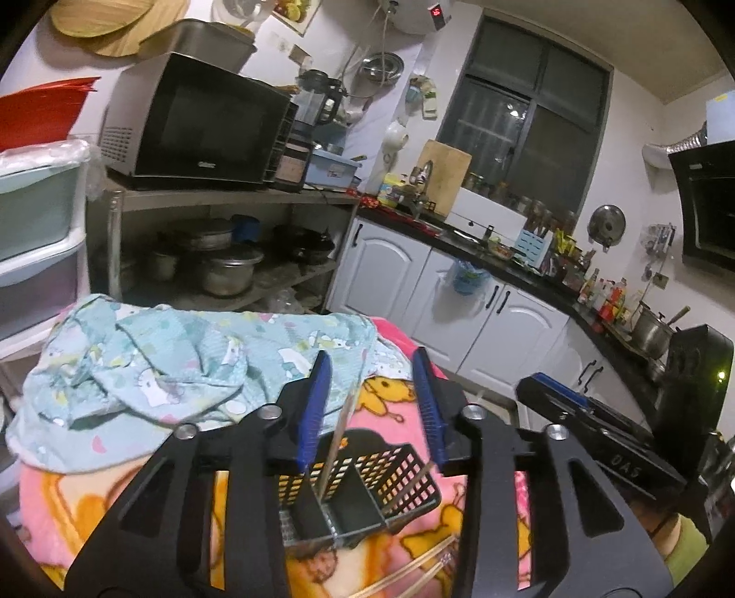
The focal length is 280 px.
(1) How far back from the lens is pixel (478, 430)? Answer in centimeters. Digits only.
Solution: 6.8
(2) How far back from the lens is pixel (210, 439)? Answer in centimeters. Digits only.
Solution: 6.4
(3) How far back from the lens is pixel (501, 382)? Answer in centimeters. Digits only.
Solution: 140.8
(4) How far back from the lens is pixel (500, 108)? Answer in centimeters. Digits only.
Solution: 159.4
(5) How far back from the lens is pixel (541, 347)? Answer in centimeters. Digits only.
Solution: 126.9
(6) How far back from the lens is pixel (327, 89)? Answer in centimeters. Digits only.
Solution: 78.6
